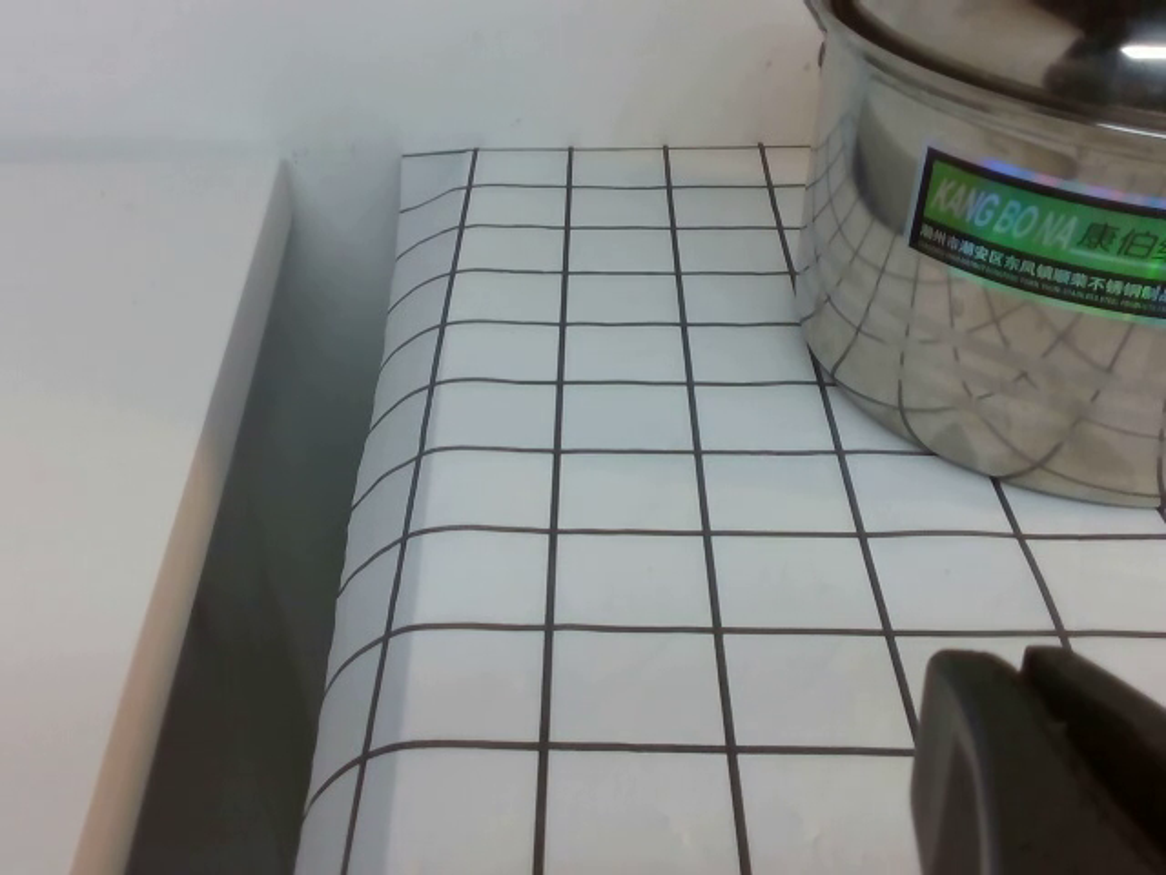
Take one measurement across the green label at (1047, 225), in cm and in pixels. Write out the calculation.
True size ≈ 3.0 cm
Edge pixels: (1031, 292), (1057, 188)
Size in pixels = √((1057 − 1031)² + (292 − 188)²) = 107 px
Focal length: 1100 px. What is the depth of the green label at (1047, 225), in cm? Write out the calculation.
Depth = focal length × true size ÷ size in pixels = 1100 × 3.0 ÷ 107 = 30.8 cm
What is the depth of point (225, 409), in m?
0.385
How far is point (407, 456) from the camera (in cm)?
35.0
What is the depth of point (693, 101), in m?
0.490
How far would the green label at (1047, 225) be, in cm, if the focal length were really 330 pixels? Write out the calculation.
Depth = focal length × true size ÷ size in pixels = 330 × 3.0 ÷ 107 = 9.3 cm
